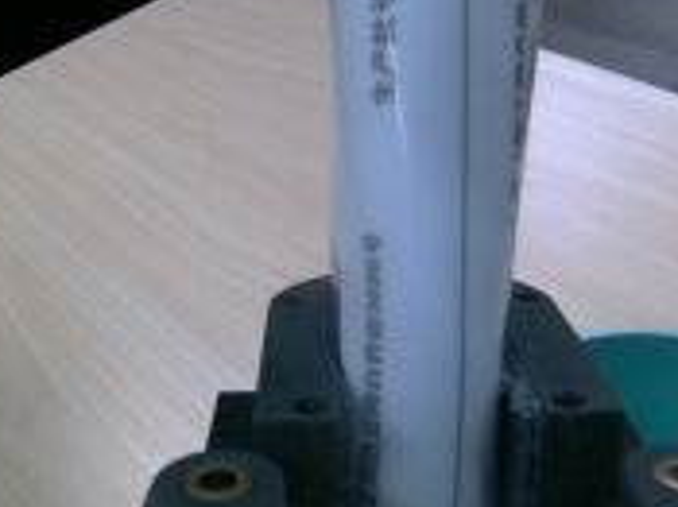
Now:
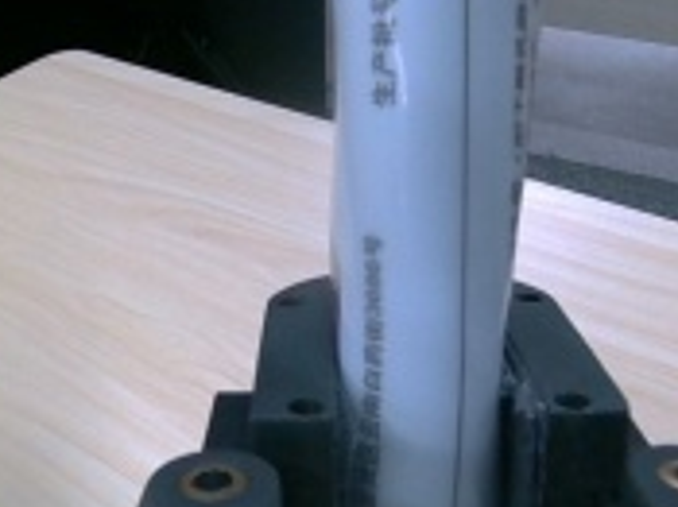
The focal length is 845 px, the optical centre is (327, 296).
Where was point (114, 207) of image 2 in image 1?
[313, 100]
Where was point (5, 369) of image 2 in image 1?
[236, 228]
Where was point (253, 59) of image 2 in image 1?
out of view
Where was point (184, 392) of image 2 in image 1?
hidden
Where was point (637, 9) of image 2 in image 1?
out of view
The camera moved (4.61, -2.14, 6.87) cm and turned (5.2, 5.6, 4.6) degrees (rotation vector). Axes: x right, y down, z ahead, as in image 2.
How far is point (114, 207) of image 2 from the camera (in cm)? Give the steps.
Same point in image 1: (313, 100)
Lens distortion: small
With the camera's turn undone = (313, 100) rotated by (-5.2, -5.6, -4.6) degrees = (218, 183)
Disparity in x = 218 - 114 = 104 px
Pixels from centre = 218 - 327 = -109 px
Depth = (focal length * move right - pixels from centre * move ahead) / disparity = (845 * 4.61 - (-109) * 6.87) / 104 = (3895.45 - (-748.83)) / 104 = 4644.28 / 104 = 44.7 cm
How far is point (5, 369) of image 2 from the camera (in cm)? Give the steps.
Same point in image 1: (236, 228)
Lens distortion: small
With the camera's turn undone = (236, 228) rotated by (-5.2, -5.6, -4.6) degrees = (150, 315)
Disparity in x = 150 - 5 = 145 px
Pixels from centre = 150 - 327 = -177 px
Depth = (focal length * move right - pixels from centre * move ahead) / disparity = (845 * 4.61 - (-177) * 6.87) / 145 = (3895.45 - (-1215.99)) / 145 = 5111.44 / 145 = 35.3 cm
